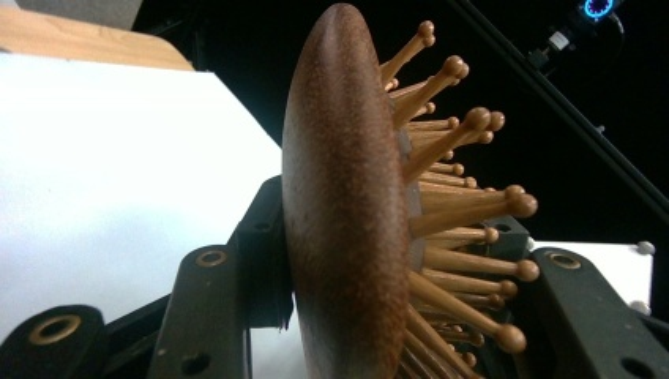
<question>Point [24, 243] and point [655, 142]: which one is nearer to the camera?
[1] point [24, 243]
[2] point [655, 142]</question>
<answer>1</answer>
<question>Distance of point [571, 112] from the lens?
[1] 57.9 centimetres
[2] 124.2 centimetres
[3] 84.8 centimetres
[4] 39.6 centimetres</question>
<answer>3</answer>
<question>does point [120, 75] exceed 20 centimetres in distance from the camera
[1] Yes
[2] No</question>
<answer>1</answer>
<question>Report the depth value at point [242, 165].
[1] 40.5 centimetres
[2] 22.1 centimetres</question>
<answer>1</answer>
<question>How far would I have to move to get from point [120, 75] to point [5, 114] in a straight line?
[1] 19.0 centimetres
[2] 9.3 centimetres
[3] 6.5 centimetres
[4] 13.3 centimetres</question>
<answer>4</answer>
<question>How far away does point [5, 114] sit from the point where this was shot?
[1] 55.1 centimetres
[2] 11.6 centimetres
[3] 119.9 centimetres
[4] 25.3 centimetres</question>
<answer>4</answer>
